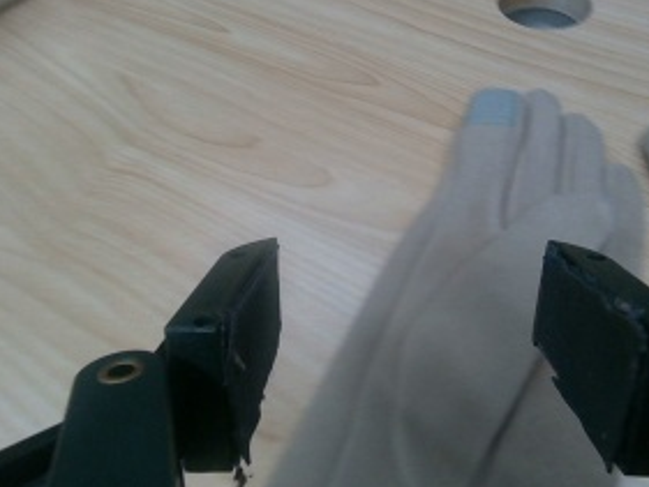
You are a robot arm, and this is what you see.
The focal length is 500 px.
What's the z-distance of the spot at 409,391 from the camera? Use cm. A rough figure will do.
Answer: ~15 centimetres
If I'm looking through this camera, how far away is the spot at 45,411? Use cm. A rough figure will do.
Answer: ~17 centimetres
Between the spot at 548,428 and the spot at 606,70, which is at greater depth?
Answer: the spot at 606,70
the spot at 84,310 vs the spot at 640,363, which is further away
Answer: the spot at 84,310
